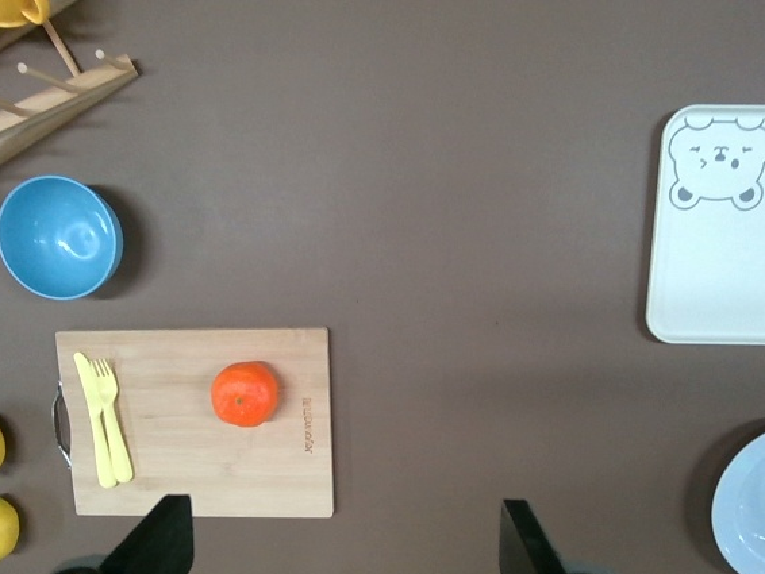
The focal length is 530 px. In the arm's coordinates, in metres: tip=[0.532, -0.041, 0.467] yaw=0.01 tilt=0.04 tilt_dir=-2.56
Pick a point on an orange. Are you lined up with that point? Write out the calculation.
Orange: pixel (245, 390)
Spot straight below the gripper: (384, 339)
Gap right in the image ~ -0.151 m
Gap up in the image ~ -0.045 m
Image right, in the arm's axes = (cos(yaw), sin(yaw)) = (cos(0.01), sin(0.01)) = (1.000, 0.010)
Image up, in the arm's axes = (-sin(yaw), cos(yaw)) = (-0.010, 1.000)
Move = gap right * image right + gap up * image up = -0.151 * (1.000, 0.010) + (-0.045) * (-0.010, 1.000) = (-0.151, -0.047) m
New position = tip + move = (0.532, -0.041) + (-0.151, -0.047) = (0.381, -0.088) m
Distance to move = sqrt((-0.151)**2 + (-0.047)**2) = 0.158 m
Lined up (within 0.02 m)? 0.158 >= 0.02, so no
